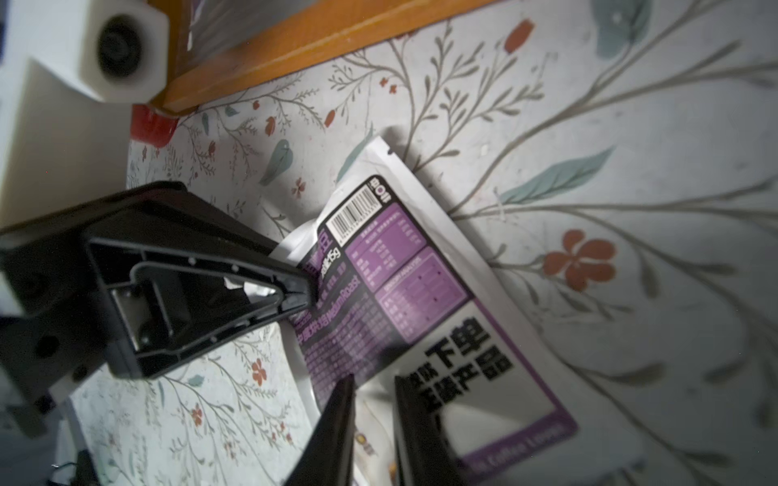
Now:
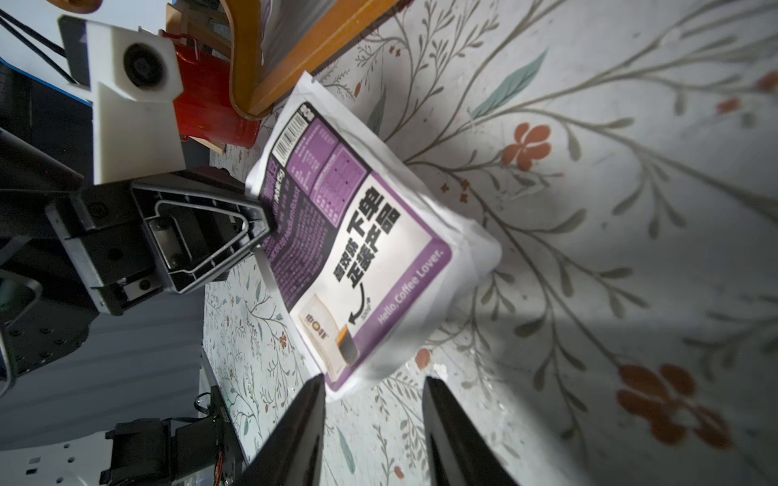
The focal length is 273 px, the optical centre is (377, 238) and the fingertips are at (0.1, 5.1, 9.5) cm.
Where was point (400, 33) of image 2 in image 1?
[397, 64]
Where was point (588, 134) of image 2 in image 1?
[671, 270]
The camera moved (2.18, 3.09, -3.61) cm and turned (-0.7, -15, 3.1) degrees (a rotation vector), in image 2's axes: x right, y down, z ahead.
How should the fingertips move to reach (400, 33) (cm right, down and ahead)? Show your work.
Match in image 1: (397, 64)
Lens distortion: small
Corrected for the turn = (397, 64) rotated by (0.7, 15, -3.1) degrees = (462, 47)
Disparity in x = 462 - 400 = 62 px
Pixels from centre = 462 - 377 = 85 px
Depth = (focal length * move right - pixels from centre * move ahead) / disparity = (273 * 2.18 - 85 * (-3.61)) / 62 = (595.14 - (-306.85)) / 62 = 901.99 / 62 = 14.5 cm
Right of the camera ~ 1.2 cm
Down from the camera ~ -10.2 cm
From the fingertips = (right, down, depth) - fingertips = (1.2, -10.2, 14.5) - (0.1, 5.1, 9.5) = (1.1, -15.3, 5.0) cm
Between the fingers? no
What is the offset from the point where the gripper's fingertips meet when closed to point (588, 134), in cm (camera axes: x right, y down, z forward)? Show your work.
Match in image 1: (671, 270)
Lens distortion: small
Corrected for the turn = (671, 270) rotated by (0.7, 15, -3.1) degrees = (895, 255)
Disparity in x = 895 - 588 = 307 px
Pixels from centre = 895 - 377 = 518 px
Depth = (focal length * move right - pixels from centre * move ahead) / disparity = (273 * 2.18 - 518 * (-3.61)) / 307 = (595.14 - (-1869.98)) / 307 = 2465.12 / 307 = 8.0 cm
Right of the camera ~ 6.2 cm
Down from the camera ~ -2.9 cm
From the fingertips = (right, down, depth) - fingertips = (6.2, -2.9, 8.0) - (0.1, 5.1, 9.5) = (6.1, -8.0, -1.5) cm
Between the fingers? no
